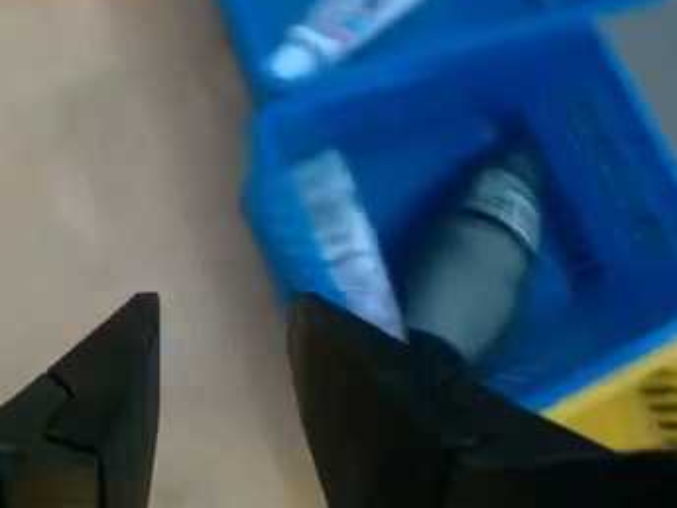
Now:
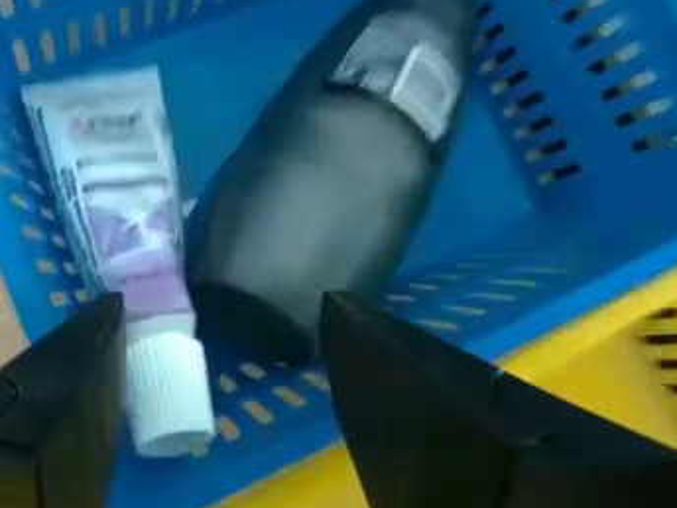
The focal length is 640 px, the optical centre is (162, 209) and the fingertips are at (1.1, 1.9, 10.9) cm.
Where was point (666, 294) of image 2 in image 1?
[664, 357]
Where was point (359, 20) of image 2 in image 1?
[477, 168]
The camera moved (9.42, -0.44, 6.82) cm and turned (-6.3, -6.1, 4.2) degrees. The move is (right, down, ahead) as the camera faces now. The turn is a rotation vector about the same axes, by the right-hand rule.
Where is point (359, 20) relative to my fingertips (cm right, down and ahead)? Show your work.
In image 1: (477, 168)
Lens distortion: small
Corrected for the turn = (477, 168) rotated by (6.3, 6.1, -4.2) degrees = (566, 64)
Disparity in x = 566 - 359 = 207 px
Pixels from centre = 566 - 162 = 404 px
Depth = (focal length * move right - pixels from centre * move ahead) / disparity = (640 * 9.42 - 404 * 6.82) / 207 = (6028.8 - 2755.28) / 207 = 3273.52 / 207 = 15.8 cm
Right of the camera = (x - centre x) * depth / focal length = (359 - 162) * 15.8 / 640 = 4.9 cm
Down from the camera = (y - centre y) * depth / focal length = (20 - 209) * 15.8 / 640 = -4.7 cm
From the fingertips = (right, down, depth) - fingertips = (4.9, -4.7, 15.8) - (1.1, 1.9, 10.9) = (3.8, -6.6, 4.9) cm
Would the fingertips close on that exact spot? no
